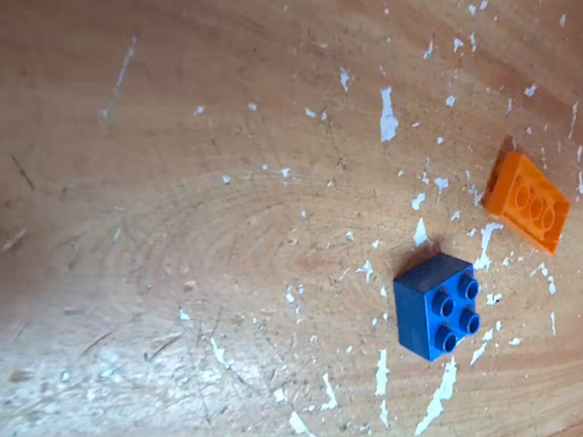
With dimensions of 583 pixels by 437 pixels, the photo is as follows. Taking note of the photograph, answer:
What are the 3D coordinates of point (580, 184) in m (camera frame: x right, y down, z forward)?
(0.185, -0.020, 0.286)

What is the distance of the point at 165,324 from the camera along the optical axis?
161 mm

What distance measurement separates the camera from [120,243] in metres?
0.149

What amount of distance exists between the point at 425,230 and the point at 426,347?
47mm

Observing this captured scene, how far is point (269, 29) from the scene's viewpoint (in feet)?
0.518

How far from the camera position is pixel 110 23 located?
13.7cm

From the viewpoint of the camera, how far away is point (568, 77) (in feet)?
0.839

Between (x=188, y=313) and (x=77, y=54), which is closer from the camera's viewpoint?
(x=77, y=54)

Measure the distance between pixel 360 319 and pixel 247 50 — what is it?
0.106 metres

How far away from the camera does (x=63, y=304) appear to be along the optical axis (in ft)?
0.477

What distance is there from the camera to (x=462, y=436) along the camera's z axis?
0.263 metres

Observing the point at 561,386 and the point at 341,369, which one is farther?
the point at 561,386

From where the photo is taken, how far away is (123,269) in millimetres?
151

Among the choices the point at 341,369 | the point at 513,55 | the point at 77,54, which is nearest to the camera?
the point at 77,54

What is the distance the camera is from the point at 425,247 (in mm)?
216

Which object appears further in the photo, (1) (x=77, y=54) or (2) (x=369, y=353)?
(2) (x=369, y=353)

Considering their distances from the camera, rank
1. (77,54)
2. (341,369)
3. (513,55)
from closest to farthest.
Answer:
(77,54) < (341,369) < (513,55)

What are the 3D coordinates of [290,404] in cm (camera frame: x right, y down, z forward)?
(0.2, 6.4, 19.2)

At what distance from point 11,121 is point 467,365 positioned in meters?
0.218

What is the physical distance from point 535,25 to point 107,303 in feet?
0.720

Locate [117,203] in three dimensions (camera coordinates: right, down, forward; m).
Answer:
(-0.043, -0.004, 0.147)

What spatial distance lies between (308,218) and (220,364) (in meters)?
0.053

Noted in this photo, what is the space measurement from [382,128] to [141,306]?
10.0 centimetres
